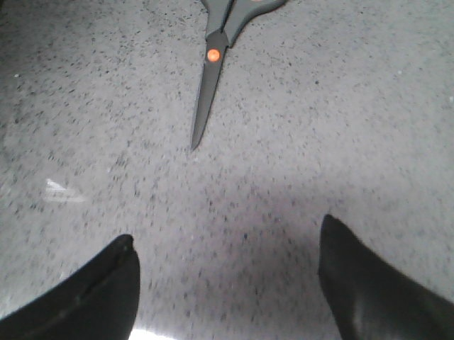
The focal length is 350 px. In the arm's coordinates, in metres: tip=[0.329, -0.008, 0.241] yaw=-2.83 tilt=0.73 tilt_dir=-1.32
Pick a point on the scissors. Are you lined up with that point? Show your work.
Scissors: at (229, 15)
Spot straight below the gripper: (223, 277)
Gap right in the picture ≈ 0.008 m
Gap up in the picture ≈ 0.210 m
Picture right, in the arm's axes = (cos(yaw), sin(yaw)) = (cos(-2.83), sin(-2.83)) = (-0.952, -0.307)
Picture up, in the arm's axes = (-sin(yaw), cos(yaw)) = (0.307, -0.952)
Move = gap right * picture right + gap up * picture up = 0.008 * (-0.952, -0.307) + 0.210 * (0.307, -0.952) = (0.057, -0.202) m
Goal = tip + move = (0.329, -0.008) + (0.057, -0.202) = (0.386, -0.210) m
Distance to move = sqrt(0.057^2 + (-0.202)^2) = 0.210 m
Lined up (within 0.02 m)? 0.210 >= 0.02, so no
